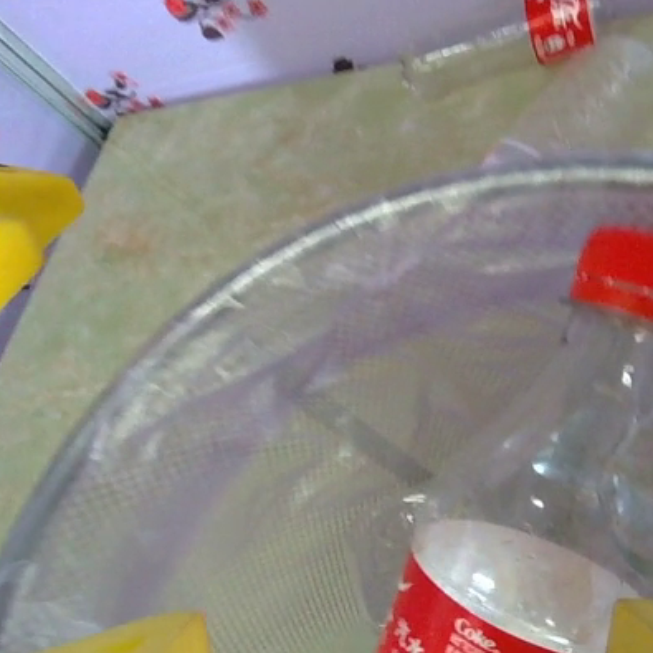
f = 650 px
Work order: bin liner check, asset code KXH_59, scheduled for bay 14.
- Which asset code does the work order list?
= KXH_59
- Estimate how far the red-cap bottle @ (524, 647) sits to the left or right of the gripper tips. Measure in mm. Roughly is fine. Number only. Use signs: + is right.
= +24
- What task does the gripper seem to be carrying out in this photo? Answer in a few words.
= Putting bottles in a lined bin
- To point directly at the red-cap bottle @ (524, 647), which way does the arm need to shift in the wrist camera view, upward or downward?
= down
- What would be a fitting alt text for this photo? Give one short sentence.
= A wrist camera looks down into a round mesh container with a plastic liner and a clear bottle over it.
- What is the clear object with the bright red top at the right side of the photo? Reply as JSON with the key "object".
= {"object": "plastic bottle"}
